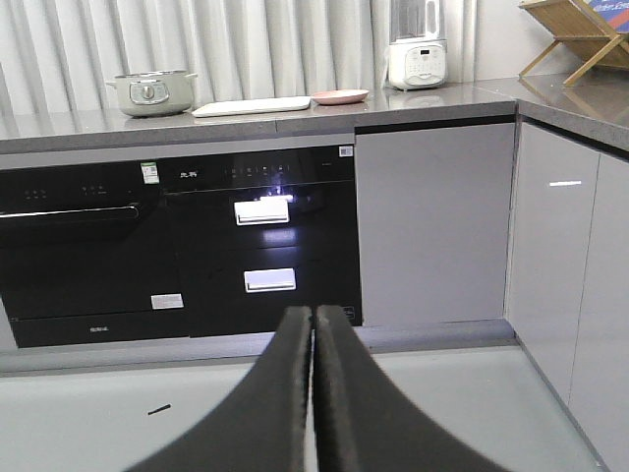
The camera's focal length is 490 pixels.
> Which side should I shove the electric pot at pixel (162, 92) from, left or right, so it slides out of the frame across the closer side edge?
Right
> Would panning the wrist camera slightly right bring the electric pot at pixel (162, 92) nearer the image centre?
No
